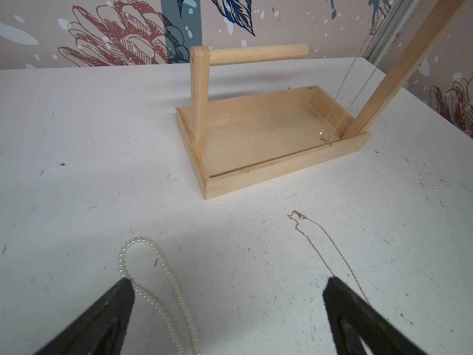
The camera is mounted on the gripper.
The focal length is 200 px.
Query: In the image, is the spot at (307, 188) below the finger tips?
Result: no
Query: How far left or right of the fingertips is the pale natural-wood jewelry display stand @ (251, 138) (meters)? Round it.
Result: 0.04 meters to the right
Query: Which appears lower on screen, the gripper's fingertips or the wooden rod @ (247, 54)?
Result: the gripper's fingertips
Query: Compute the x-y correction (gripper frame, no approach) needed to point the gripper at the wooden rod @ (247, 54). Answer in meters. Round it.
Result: 0.02 meters to the right, 0.10 meters up
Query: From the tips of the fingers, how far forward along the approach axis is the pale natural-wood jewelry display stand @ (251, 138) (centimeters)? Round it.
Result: 28 centimeters
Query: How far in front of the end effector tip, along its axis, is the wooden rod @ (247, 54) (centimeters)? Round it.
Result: 18 centimeters
